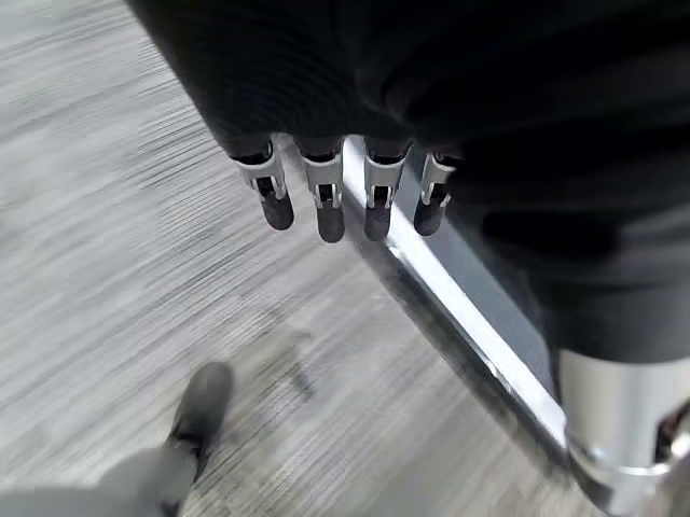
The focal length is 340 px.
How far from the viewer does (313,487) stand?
51.8 cm

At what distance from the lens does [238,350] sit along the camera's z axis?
1.727 ft

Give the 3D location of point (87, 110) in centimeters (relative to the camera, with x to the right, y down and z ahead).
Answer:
(-41.9, -26.6, 53.4)

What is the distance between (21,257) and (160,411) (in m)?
0.299

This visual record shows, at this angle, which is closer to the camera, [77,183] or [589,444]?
[589,444]

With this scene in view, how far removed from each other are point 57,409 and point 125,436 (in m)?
0.098

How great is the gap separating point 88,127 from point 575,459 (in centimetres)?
70.7

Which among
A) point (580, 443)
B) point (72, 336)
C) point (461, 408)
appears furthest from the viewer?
point (461, 408)

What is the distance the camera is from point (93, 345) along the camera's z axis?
48.7 cm

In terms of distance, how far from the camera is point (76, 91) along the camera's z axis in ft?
1.754

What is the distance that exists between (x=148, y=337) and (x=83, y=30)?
52.1 cm

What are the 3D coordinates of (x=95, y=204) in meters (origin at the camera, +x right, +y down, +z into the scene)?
(-0.392, -0.113, 0.517)

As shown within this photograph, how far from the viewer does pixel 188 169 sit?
0.561 meters

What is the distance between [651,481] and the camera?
2.76 inches

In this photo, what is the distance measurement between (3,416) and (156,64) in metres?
0.582

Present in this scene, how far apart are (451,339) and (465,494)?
250mm

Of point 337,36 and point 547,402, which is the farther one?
point 547,402

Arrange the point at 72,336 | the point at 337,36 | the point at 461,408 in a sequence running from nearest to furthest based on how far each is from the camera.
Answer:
the point at 337,36 → the point at 72,336 → the point at 461,408

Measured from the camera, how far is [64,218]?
19.86 inches

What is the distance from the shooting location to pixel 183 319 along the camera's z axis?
1.699ft

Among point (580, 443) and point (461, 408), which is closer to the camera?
point (580, 443)

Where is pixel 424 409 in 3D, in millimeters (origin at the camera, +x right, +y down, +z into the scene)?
(120, 221, 566)

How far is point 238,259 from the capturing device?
550mm
